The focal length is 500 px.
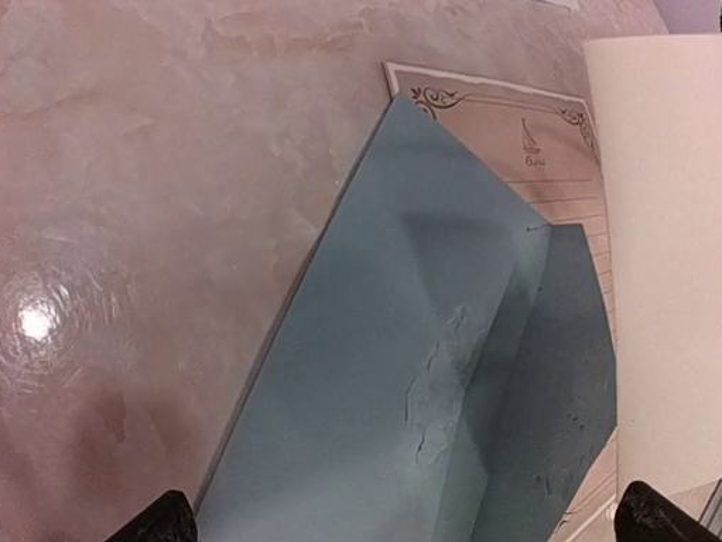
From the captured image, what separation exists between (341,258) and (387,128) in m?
0.066

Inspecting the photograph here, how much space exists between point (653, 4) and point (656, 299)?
645mm

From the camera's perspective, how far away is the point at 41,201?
0.133 meters

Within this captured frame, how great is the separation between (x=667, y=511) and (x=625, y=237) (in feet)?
0.230

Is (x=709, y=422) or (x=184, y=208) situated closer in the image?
(x=709, y=422)

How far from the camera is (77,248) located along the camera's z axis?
137mm

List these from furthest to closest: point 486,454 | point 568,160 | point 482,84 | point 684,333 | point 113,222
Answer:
point 568,160 → point 482,84 → point 486,454 → point 113,222 → point 684,333

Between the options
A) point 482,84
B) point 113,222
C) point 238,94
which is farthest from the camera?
point 482,84

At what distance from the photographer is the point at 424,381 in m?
0.193

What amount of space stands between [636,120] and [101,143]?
16.0 cm

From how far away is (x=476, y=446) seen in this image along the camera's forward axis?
199 mm

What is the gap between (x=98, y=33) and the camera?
152 mm

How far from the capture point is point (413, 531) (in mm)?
174

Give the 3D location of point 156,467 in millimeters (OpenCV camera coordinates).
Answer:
(-63, 59, 135)

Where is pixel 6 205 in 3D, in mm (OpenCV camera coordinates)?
(-110, -20, 127)

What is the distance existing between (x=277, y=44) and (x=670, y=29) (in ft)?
2.293

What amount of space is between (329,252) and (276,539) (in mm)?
103

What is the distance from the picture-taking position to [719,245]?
0.369 feet

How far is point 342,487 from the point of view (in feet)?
0.540

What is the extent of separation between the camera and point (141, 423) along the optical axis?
13.6 centimetres

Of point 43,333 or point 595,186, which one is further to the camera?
point 595,186

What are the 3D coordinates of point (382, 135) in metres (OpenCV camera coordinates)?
(0.009, -0.059, 0.211)

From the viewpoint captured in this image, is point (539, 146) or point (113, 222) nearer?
point (113, 222)
